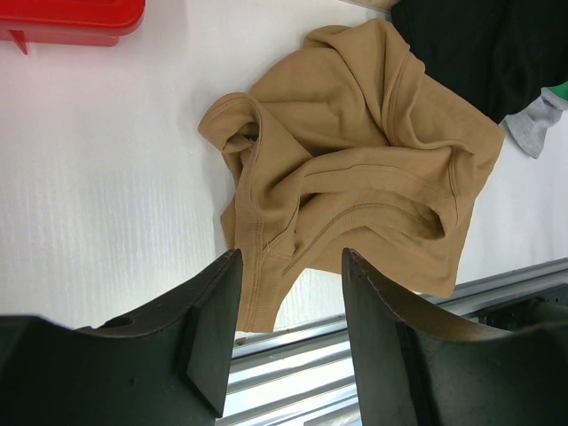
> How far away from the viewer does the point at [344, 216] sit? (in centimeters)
Close to 32.7 centimeters.
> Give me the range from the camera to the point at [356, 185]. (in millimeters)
I'd estimate 312 millimeters.
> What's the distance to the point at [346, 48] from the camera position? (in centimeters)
The camera is 30.5 centimeters from the point at [346, 48].
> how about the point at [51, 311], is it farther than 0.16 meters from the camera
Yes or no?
yes
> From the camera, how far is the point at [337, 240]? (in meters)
The camera is 0.337 meters from the point at [337, 240].
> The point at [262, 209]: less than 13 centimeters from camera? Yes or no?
no
